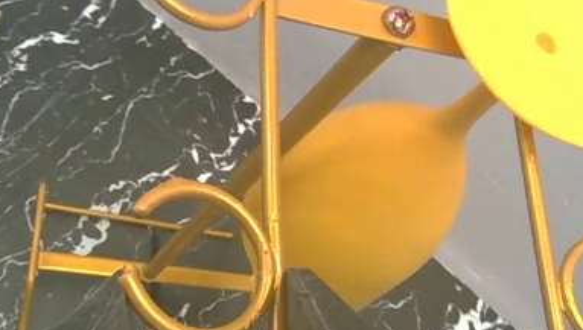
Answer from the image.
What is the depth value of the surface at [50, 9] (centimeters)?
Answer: 52.4 cm.
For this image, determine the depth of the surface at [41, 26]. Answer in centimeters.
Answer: 51.5 cm.
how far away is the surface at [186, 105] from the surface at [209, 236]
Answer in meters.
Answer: 0.113 m.
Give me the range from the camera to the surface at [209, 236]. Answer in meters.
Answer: 0.499 m.
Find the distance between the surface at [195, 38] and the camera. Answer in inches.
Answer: 22.0 in.
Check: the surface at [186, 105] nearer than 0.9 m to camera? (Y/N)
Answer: Y.
